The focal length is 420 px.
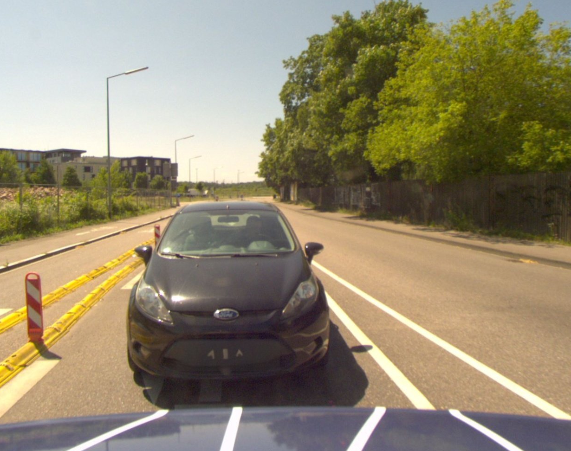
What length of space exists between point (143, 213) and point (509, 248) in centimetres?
2512

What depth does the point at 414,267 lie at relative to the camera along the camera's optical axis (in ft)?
33.4

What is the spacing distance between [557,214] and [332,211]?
20066 millimetres

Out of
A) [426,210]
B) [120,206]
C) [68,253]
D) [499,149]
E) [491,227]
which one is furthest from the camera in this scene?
[120,206]

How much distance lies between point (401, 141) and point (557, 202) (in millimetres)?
4885

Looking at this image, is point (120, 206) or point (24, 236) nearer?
point (24, 236)

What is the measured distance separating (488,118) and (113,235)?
14496mm

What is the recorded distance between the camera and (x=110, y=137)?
23.1m

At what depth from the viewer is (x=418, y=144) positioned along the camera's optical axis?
1441 centimetres

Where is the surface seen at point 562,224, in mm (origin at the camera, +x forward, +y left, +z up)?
(13059, -7759, 90)

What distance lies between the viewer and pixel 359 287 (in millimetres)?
7725

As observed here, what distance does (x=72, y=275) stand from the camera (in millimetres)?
8693

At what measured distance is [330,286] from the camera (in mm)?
7694

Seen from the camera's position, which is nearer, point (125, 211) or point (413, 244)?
point (413, 244)

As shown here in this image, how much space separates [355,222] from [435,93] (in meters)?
9.09

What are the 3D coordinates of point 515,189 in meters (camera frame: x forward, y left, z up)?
(14.76, -7.37, 1.22)

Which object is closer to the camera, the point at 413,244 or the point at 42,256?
the point at 42,256

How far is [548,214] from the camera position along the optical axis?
533 inches

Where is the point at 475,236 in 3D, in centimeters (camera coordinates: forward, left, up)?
(1566, -647, -33)

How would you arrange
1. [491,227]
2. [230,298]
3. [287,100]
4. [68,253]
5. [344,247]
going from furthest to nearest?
1. [287,100]
2. [491,227]
3. [344,247]
4. [68,253]
5. [230,298]

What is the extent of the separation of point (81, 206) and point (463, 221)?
17.3 metres

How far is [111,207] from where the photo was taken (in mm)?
23462

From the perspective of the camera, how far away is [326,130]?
27.3m
